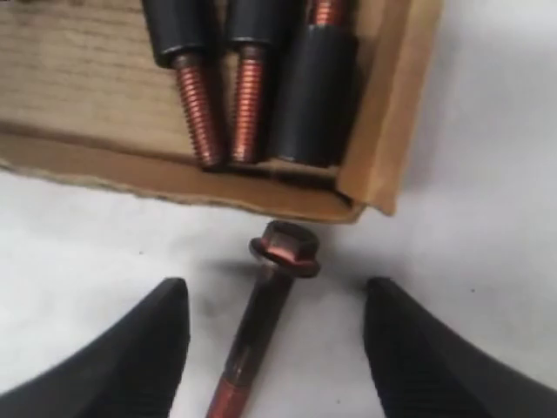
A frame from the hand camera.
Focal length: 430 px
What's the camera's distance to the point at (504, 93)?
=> 11.7 centimetres.
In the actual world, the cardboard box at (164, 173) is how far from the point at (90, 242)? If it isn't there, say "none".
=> 4.5 centimetres.
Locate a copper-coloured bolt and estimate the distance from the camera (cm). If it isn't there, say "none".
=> (261, 319), 12.0 centimetres
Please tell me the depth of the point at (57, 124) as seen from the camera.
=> 13.5 centimetres.
